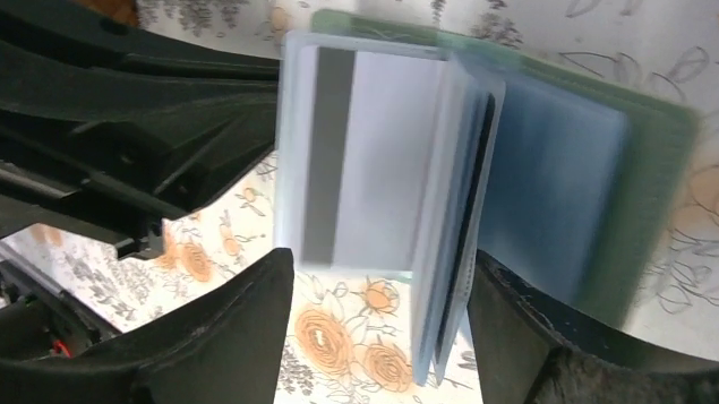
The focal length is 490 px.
State the lateral offset of the green cover @ x=664, y=123 with respect to the gripper tips. I need it in m. About 0.085 metres to the right.
if the hand moves 0.012 metres straight ahead, does it still fall short of the green cover @ x=664, y=123 yep
